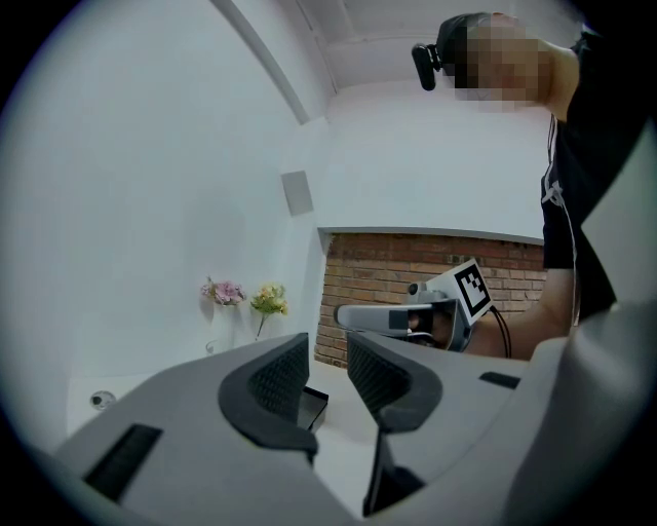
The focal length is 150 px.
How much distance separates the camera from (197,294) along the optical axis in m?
0.403

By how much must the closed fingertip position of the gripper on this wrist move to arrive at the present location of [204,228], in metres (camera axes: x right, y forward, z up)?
(-0.403, 0.306, 0.161)

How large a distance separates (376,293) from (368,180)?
62.2cm

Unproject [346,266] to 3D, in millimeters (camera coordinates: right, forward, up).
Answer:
(108, 890, -27)

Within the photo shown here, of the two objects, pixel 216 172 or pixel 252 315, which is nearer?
pixel 216 172

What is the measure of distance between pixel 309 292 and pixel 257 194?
531 millimetres

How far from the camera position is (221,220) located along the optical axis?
469 mm

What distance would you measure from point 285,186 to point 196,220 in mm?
492

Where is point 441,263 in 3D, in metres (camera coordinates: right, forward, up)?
(0.600, 0.708, -0.008)

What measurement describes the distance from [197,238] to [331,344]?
2.647 feet

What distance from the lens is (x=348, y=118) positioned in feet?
3.133

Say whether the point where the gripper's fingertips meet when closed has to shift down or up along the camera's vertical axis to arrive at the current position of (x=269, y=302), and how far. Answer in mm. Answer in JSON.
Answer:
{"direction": "down", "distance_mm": 105}

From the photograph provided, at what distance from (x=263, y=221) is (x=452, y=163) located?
41.06 inches

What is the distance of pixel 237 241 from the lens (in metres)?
0.544

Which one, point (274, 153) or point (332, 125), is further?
point (332, 125)

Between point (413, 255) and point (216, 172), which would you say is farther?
point (413, 255)

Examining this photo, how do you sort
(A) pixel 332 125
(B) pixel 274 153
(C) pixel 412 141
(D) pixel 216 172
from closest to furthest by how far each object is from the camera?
(D) pixel 216 172, (B) pixel 274 153, (C) pixel 412 141, (A) pixel 332 125

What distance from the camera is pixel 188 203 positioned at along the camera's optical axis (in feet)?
1.157

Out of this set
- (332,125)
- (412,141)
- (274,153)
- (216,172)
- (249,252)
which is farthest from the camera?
(332,125)

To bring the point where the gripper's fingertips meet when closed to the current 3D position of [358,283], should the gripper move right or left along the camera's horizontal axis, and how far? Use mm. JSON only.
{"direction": "right", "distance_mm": 164}

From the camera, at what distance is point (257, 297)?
574 millimetres

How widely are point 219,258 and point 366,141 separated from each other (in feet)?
3.507

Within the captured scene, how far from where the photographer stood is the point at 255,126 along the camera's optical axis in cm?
51.9

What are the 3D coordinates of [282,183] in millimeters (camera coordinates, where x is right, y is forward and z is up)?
(-237, 747, 414)

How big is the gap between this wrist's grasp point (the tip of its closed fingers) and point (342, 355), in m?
0.823

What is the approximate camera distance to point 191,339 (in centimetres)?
37.1

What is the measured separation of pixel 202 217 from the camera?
0.405 meters
